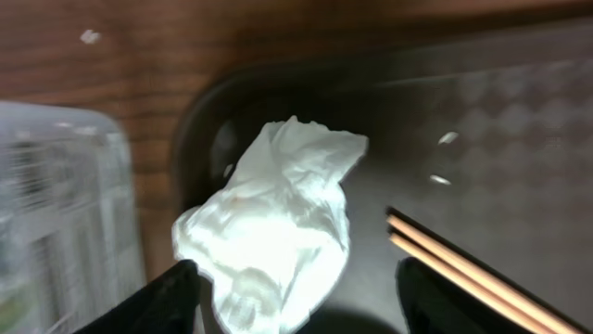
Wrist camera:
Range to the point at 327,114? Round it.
The point at 327,114 sits about 14 centimetres away.
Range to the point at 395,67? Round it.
The point at 395,67 sits about 14 centimetres away.
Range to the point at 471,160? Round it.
The point at 471,160 sits about 14 centimetres away.
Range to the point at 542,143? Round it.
The point at 542,143 sits about 13 centimetres away.
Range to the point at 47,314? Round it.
The point at 47,314 sits about 10 centimetres away.
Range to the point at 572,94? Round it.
The point at 572,94 sits about 13 centimetres away.
